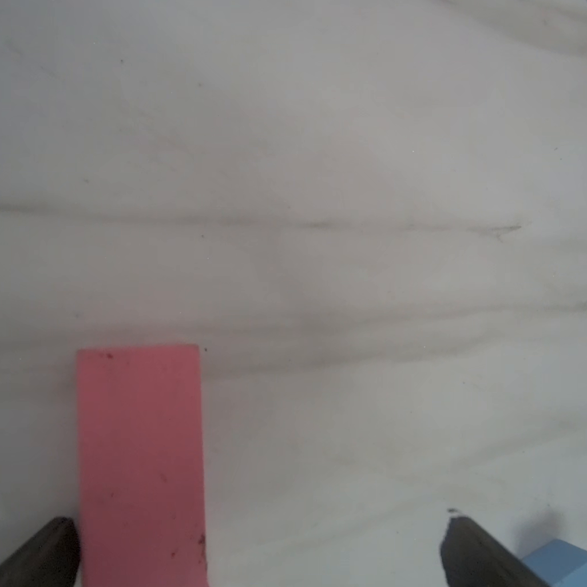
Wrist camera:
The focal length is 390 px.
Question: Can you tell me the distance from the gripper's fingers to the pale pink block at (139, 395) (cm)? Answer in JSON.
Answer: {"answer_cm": 4.5}

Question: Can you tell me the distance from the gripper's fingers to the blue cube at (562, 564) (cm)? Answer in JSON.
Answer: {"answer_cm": 13.8}

